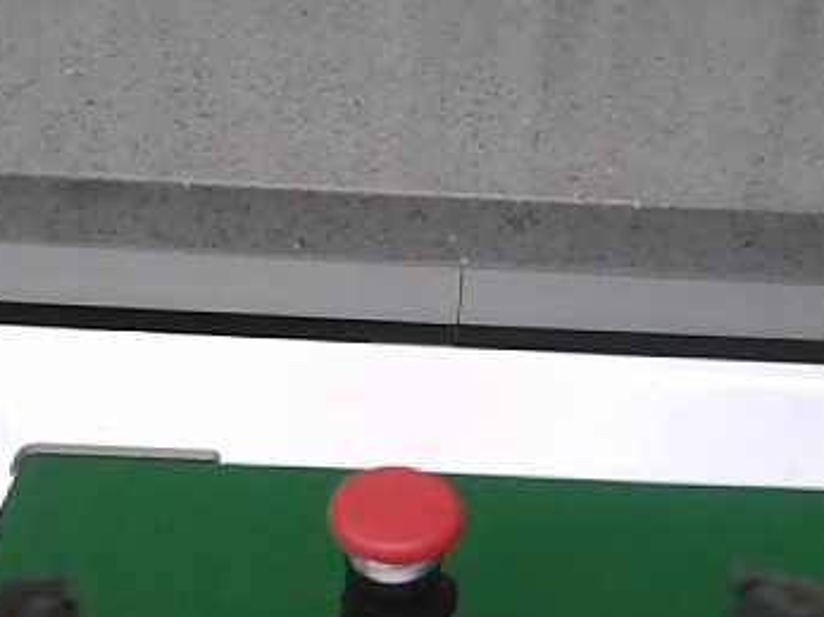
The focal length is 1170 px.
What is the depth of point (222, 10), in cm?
71.3
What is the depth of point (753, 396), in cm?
59.4
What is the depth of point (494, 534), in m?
0.427
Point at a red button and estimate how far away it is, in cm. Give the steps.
Position in the image: (394, 515)
Edge pixels: (329, 515), (463, 515)
Size in pixels = 463 - 329 = 134 px
Real size ≈ 3.9 cm
Depth = focal length * real size / size in pixels = 1170 * 3.9 / 134 = 34.1 cm
